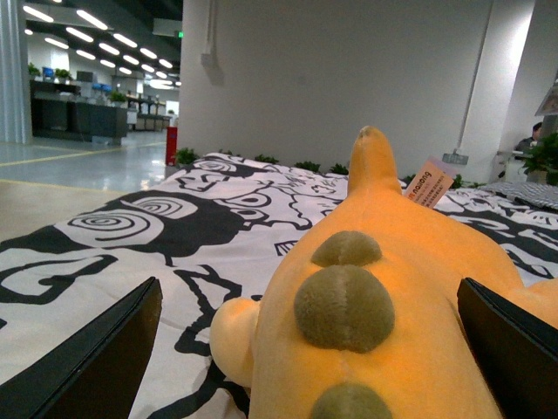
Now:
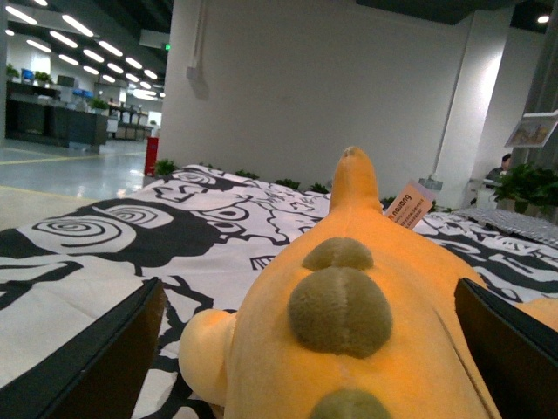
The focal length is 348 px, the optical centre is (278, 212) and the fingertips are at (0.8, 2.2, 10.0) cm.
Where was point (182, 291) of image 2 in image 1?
[211, 280]
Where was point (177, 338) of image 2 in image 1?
[209, 324]
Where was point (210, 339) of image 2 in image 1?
[236, 327]
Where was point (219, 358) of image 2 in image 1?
[245, 346]
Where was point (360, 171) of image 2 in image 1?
[376, 151]
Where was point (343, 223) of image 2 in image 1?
[359, 207]
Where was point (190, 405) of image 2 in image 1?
[226, 387]
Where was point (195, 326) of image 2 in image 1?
[223, 315]
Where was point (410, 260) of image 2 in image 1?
[427, 243]
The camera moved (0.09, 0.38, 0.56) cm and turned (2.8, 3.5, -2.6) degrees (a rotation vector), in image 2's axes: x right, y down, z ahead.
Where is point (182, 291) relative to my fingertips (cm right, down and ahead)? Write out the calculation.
In image 1: (211, 280)
Lens distortion: small
Corrected for the turn = (211, 280) rotated by (-2.8, -3.5, 2.6) degrees = (184, 295)
Disparity in y = 295 − 291 = 4 px, too small to triangulate
Depth by eye ≈ 29.9 cm
Right of the camera = (x − centre x) × depth / focal length = (182 − 278) × 29.9 / 348 = -8.2 cm
Down from the camera = (y − centre y) × depth / focal length = (291 − 212) × 29.9 / 348 = 6.8 cm
Offset = (right, down, depth) − fingertips = (-8.2, 6.8, 29.9) − (0.8, 2.2, 10.0) = (-9.0, 4.6, 19.9) cm
Between the fingers? no
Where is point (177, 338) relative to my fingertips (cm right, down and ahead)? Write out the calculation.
In image 1: (209, 324)
Lens distortion: small
Corrected for the turn = (209, 324) rotated by (-2.8, -3.5, 2.6) degrees = (180, 341)
Disparity in x = 180 − 177 = 3 px, too small to triangulate
Depth by eye ≈ 23.5 cm
Right of the camera = (x − centre x) × depth / focal length = (177 − 278) × 23.5 / 348 = -6.8 cm
Down from the camera = (y − centre y) × depth / focal length = (338 − 212) × 23.5 / 348 = 8.5 cm
Offset = (right, down, depth) − fingertips = (-6.8, 8.5, 23.5) − (0.8, 2.2, 10.0) = (-7.6, 6.3, 13.5) cm
Between the fingers? no
